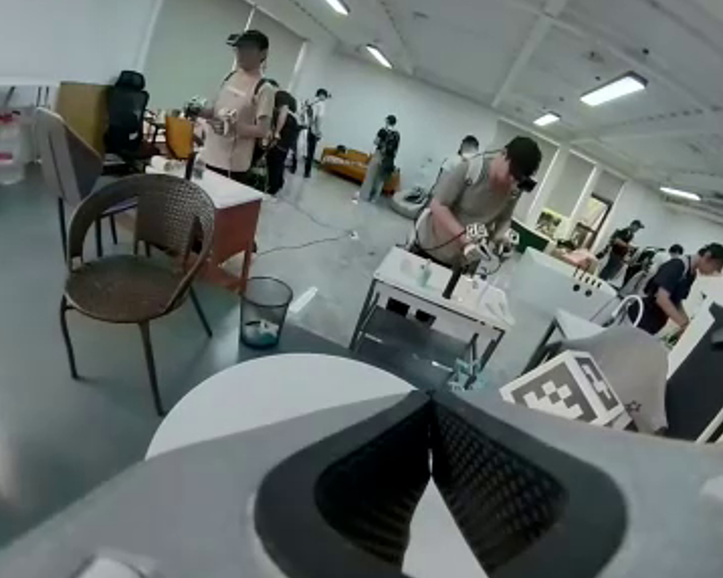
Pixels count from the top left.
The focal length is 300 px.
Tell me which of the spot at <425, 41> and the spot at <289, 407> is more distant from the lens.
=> I'd go with the spot at <425, 41>.
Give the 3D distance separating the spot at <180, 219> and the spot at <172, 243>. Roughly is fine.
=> It comes to 0.1 meters.
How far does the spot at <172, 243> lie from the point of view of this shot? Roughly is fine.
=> 1.1 meters, roughly.
